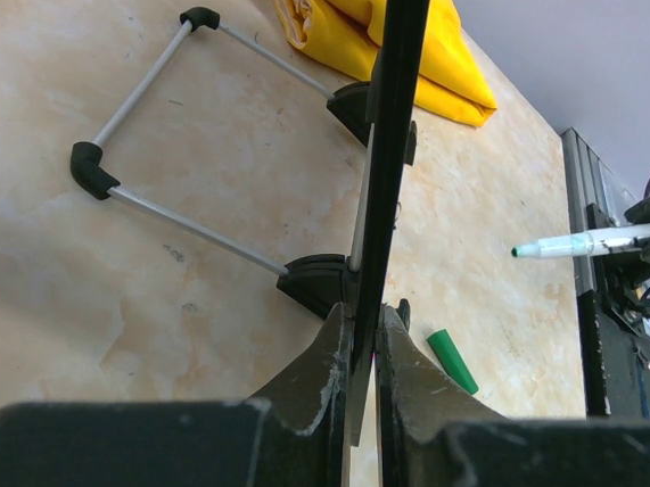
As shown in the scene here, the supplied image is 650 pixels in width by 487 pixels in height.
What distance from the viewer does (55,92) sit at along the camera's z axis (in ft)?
0.737

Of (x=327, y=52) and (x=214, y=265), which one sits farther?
(x=327, y=52)

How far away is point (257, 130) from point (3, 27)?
124 millimetres

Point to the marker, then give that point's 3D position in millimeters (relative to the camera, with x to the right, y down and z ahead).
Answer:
[603,242], at (106, 0, 178)

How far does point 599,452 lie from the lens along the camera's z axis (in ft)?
0.115

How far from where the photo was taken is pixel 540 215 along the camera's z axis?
1.665 ft

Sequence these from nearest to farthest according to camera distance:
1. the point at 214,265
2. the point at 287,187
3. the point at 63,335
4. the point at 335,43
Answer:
the point at 63,335, the point at 214,265, the point at 287,187, the point at 335,43

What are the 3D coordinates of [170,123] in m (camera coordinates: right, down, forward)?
(-0.078, -0.061, 0.256)

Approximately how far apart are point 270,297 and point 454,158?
27.4cm

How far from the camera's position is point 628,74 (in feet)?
2.325

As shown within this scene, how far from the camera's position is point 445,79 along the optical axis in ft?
1.459

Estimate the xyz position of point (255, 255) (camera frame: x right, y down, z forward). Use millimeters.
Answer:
(-33, 6, 242)

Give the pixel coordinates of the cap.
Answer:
(451,361)

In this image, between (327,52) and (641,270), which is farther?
(641,270)

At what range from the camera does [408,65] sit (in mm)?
83

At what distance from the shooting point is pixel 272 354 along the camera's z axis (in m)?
0.222

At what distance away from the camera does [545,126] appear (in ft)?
2.289

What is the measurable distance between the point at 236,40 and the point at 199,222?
0.507 ft
